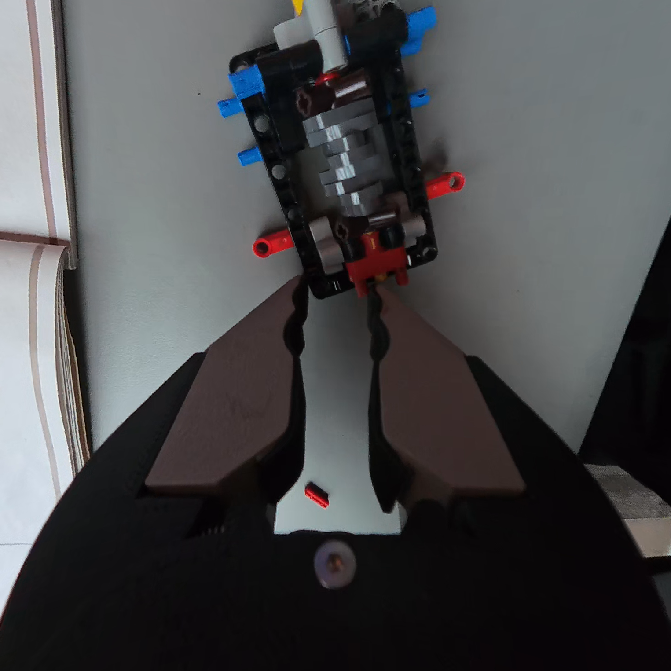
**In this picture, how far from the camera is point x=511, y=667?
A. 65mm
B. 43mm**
B

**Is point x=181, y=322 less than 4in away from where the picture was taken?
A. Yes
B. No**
B

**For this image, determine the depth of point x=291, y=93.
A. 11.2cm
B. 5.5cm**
A

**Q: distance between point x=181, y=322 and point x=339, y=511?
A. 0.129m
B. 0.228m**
A

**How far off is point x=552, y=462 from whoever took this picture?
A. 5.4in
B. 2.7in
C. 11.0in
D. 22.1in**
B

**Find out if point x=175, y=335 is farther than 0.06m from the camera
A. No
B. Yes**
B

